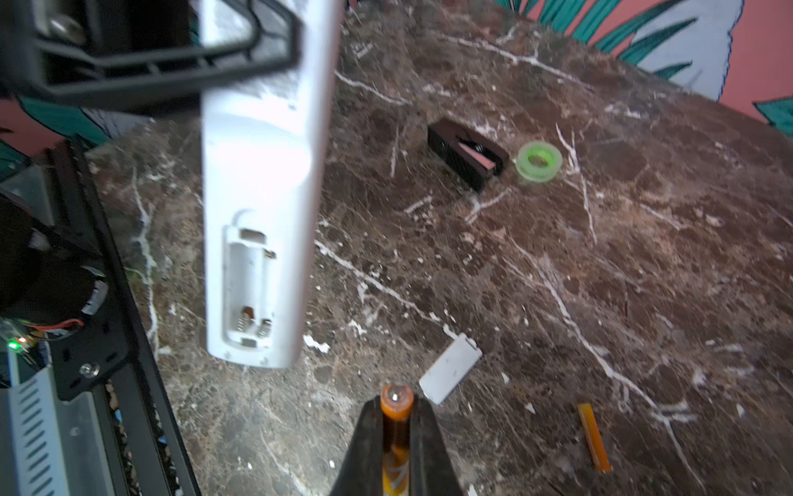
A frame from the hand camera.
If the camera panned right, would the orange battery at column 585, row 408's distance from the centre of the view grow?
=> no
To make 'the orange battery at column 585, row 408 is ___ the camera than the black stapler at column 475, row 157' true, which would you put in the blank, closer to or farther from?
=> closer to
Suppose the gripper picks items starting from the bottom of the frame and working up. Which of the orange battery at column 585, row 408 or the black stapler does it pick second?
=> the black stapler
